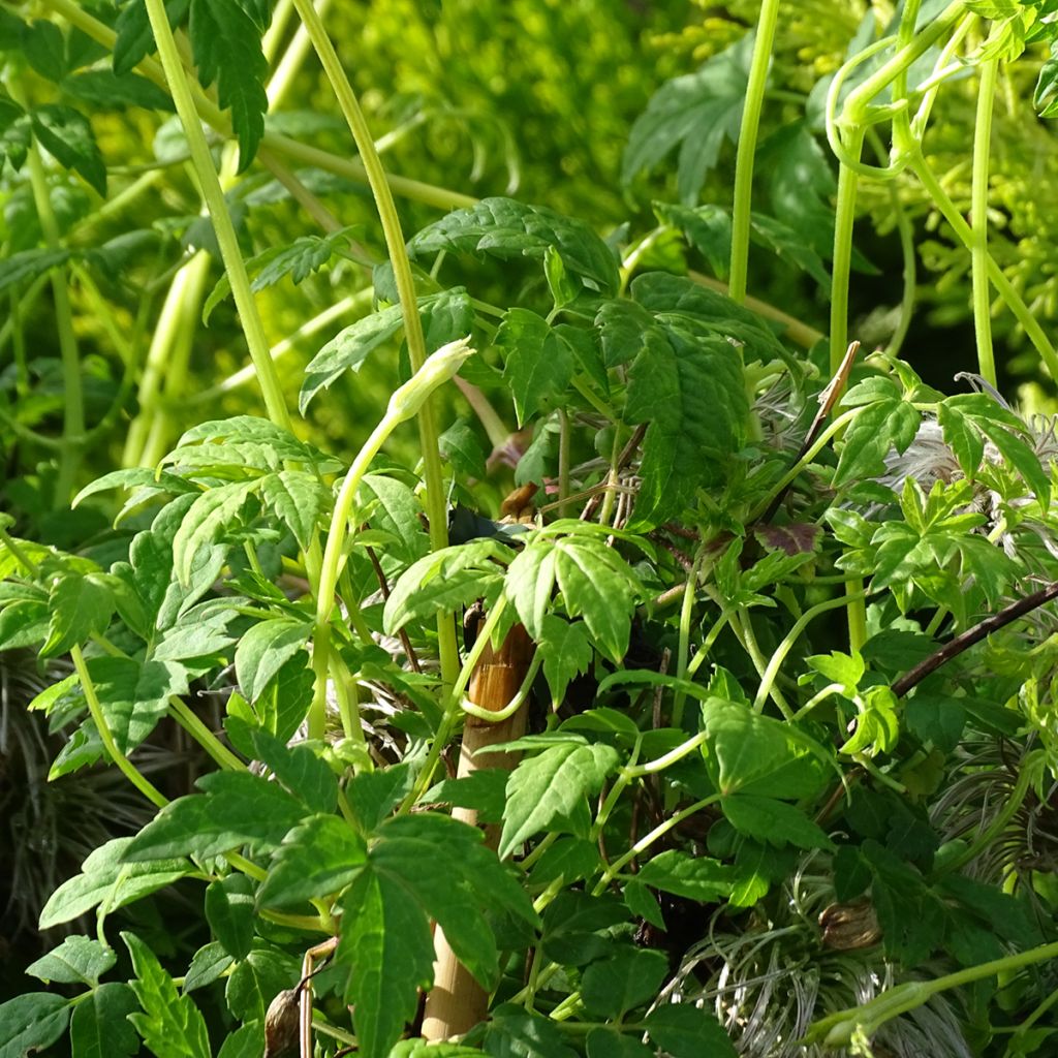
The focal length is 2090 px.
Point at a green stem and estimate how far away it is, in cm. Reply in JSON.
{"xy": [344, 507], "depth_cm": 44.7}
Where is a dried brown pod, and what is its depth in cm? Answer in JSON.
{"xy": [849, 926], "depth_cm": 46.5}
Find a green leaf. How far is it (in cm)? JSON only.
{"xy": [523, 238], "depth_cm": 48.0}
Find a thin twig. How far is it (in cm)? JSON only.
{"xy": [817, 423], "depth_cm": 48.4}
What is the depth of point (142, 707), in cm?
44.8
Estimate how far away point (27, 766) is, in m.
0.62
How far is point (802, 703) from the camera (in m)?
0.50
